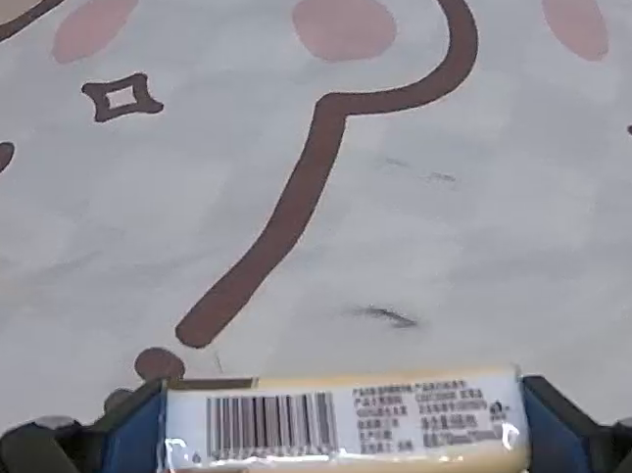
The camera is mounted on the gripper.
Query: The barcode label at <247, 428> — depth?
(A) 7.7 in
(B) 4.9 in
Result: (B)
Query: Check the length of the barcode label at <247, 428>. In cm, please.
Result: 2.3 cm
